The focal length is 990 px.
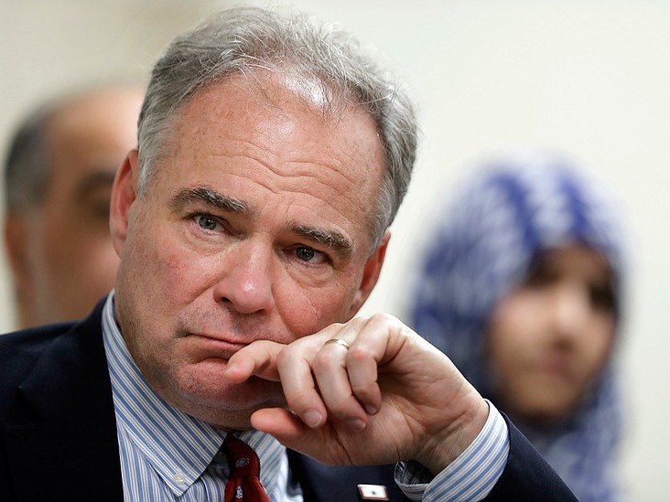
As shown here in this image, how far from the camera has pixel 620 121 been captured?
584 centimetres

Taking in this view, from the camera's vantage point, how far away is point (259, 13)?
2.62 metres

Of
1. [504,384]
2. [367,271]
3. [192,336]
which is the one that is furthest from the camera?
[504,384]

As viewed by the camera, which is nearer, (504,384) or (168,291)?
(168,291)

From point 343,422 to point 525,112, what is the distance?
409 cm

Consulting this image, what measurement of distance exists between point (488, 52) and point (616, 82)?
2.53ft

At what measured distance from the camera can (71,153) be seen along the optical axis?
396 centimetres

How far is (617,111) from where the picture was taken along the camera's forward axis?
5.85m

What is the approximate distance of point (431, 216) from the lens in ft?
16.3

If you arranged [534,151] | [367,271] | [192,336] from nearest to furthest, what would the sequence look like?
[192,336], [367,271], [534,151]

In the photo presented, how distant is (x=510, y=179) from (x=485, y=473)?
2501mm

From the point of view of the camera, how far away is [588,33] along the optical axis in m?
5.91

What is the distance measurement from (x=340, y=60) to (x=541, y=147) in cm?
343

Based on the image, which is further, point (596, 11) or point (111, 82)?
point (596, 11)

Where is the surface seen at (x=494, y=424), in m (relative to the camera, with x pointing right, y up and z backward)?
(0.37, -0.40, -2.31)

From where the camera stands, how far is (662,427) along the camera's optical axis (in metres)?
5.66

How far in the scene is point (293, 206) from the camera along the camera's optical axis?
228cm

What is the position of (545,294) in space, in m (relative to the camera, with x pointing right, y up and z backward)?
(0.89, -0.18, -4.18)

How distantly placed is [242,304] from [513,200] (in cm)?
252

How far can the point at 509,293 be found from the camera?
4196 millimetres

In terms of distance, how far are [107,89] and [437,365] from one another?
273cm

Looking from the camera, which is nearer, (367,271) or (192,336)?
(192,336)

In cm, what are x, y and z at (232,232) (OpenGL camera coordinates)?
(-23, 4, -226)
